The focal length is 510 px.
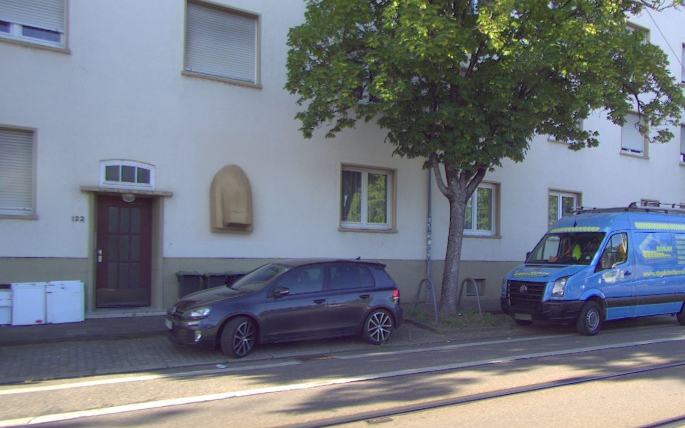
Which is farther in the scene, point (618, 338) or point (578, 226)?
point (578, 226)

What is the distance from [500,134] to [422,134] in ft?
5.42

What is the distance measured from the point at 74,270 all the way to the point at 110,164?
2180mm

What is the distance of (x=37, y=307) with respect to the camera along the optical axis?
9.68m

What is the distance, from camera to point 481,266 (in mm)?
15387

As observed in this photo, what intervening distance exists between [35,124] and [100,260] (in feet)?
9.30

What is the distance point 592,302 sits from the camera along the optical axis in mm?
10268

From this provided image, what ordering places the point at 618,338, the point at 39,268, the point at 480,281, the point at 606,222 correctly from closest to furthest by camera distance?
the point at 618,338, the point at 39,268, the point at 606,222, the point at 480,281

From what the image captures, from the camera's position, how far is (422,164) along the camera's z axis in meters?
12.0

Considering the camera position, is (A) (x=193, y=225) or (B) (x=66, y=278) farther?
(A) (x=193, y=225)

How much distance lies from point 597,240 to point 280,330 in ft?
22.8

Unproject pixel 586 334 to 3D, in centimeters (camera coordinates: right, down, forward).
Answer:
(487, 231, 988)

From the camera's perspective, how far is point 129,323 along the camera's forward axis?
32.7ft

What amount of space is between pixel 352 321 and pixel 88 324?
16.4 feet

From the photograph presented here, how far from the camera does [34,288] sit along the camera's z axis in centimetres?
979

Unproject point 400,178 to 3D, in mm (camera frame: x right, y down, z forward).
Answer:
(1600, -927, 14126)

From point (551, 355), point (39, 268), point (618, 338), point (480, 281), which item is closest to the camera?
point (551, 355)

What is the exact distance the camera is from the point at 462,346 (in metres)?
8.56

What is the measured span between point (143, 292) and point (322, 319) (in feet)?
16.3

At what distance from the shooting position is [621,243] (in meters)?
11.1

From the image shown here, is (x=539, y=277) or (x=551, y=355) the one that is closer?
(x=551, y=355)

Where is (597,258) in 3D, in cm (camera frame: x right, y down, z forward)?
(528, 89, 1036)

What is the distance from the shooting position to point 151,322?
9.97 m
